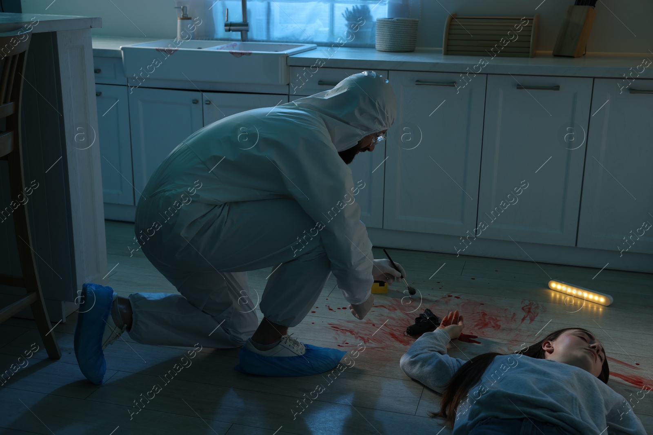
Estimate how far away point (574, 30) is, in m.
2.725
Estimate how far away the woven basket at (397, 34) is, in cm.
295.1
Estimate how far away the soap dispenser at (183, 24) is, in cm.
328.9
